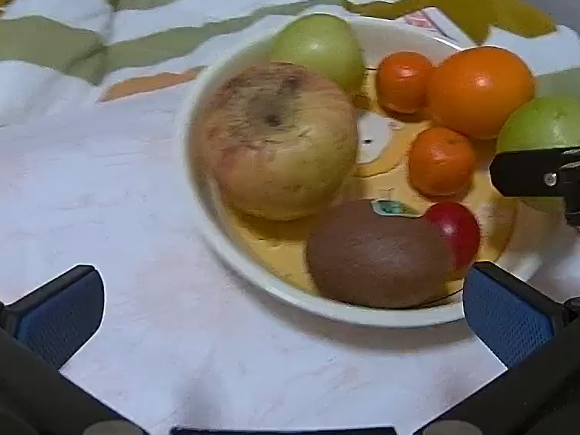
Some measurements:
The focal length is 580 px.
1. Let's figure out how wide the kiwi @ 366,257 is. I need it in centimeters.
3.9 cm
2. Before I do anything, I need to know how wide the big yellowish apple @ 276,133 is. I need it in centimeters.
7.0 cm
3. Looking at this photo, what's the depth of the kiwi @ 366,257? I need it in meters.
0.226 m
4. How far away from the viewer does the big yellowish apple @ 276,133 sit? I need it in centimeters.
24.5 cm
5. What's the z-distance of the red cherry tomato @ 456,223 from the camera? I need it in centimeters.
25.5 cm
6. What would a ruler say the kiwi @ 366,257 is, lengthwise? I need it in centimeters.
5.9 cm
